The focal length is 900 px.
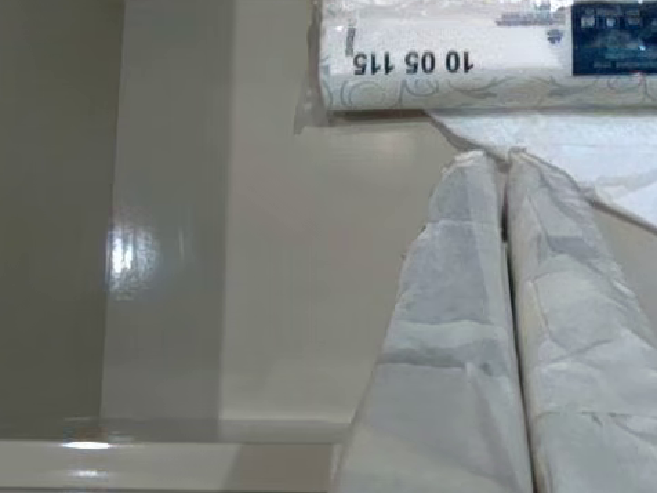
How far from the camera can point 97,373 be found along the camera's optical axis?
0.46 m

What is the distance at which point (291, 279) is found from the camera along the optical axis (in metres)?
0.45

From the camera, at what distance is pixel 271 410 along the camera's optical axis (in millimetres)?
447

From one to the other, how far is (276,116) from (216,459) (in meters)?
0.22

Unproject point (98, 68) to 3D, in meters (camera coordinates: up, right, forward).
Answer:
(0.087, -0.111, 0.459)

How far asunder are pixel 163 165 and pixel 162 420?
12.7 centimetres

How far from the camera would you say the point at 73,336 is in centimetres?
43.8

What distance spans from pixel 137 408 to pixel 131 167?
121 mm

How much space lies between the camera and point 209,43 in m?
0.48

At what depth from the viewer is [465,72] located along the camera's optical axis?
416 millimetres

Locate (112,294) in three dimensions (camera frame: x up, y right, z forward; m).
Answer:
(-0.024, -0.106, 0.469)

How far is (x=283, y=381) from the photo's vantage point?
44.8 centimetres

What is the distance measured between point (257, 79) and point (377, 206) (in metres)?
0.09

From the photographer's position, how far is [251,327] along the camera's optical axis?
1.491 ft

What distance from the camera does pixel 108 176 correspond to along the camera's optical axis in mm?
469

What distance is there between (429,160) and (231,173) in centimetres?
10.1

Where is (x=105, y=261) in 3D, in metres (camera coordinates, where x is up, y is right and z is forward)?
(-0.008, -0.110, 0.470)

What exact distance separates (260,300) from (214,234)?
0.135 feet
